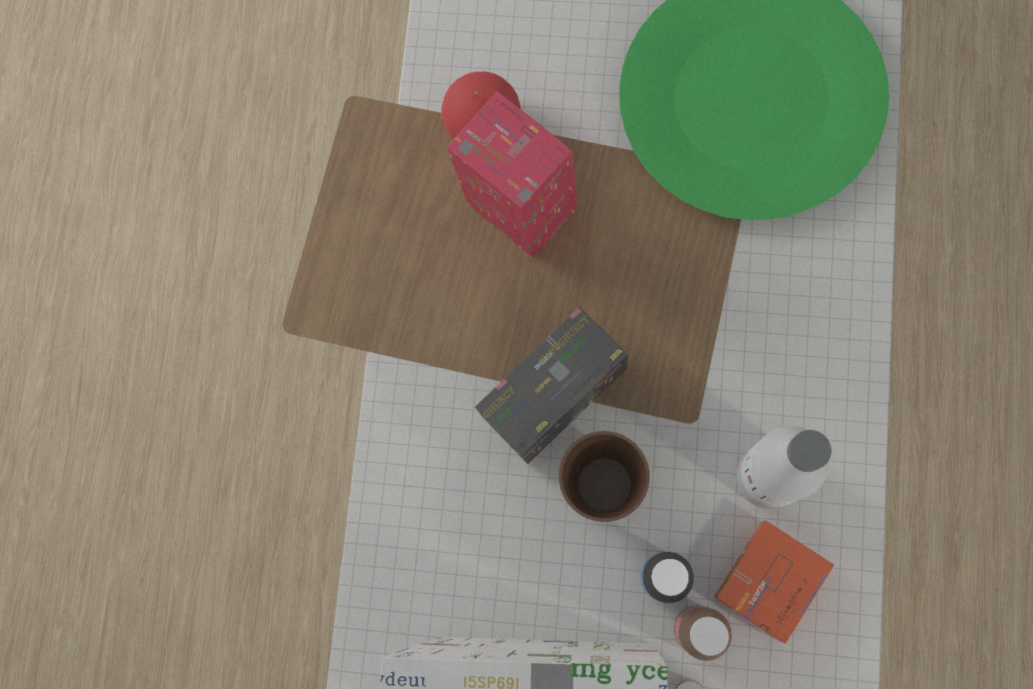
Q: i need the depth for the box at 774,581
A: 104.2 cm.
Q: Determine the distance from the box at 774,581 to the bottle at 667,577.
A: Looks like 12.8 cm.
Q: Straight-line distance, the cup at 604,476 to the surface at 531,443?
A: Roughly 9.8 cm in a straight line.
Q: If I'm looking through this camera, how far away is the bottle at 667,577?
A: Roughly 97.0 cm from the viewpoint.
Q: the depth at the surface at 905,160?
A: The depth is 175.6 cm.
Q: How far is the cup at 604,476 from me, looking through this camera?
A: I'd estimate 109.7 cm.
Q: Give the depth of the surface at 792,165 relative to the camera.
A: 114.0 cm, roughly.
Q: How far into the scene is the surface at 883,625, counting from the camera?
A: About 162.6 cm.
